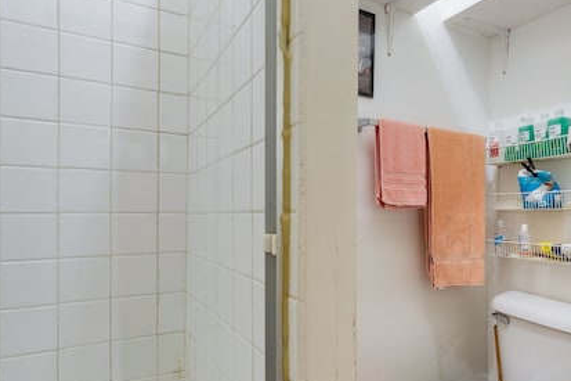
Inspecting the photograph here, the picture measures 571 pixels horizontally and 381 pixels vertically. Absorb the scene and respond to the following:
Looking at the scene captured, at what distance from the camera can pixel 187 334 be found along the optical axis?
3.94 ft

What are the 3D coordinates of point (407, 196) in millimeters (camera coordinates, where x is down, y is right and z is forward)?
(22, 464, 1446)

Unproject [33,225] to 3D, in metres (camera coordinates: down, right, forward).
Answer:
(0.09, -0.63, 1.10)

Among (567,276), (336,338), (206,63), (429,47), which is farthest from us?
(429,47)

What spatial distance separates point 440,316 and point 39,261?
145 cm

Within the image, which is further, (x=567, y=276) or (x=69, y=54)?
(x=567, y=276)

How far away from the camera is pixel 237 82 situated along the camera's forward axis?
784mm

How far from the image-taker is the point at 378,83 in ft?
5.17

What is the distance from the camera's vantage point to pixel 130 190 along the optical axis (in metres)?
1.20

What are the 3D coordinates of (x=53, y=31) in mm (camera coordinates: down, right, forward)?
(-402, -583, 1148)

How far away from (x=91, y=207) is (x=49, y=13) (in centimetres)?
50

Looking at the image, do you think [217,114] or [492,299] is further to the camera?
[492,299]

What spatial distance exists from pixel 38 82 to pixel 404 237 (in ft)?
4.22

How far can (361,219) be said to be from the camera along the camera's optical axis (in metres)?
1.50

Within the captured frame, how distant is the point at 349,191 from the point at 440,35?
147 centimetres

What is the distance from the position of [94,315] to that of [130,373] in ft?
0.65

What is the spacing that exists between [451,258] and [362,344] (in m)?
0.49

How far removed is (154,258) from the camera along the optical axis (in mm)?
1214

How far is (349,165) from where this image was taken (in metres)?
0.55

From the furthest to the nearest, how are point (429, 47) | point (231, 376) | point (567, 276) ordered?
point (429, 47) > point (567, 276) > point (231, 376)

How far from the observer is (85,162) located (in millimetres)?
1161

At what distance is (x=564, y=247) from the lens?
134 centimetres

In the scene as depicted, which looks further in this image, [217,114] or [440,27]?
[440,27]
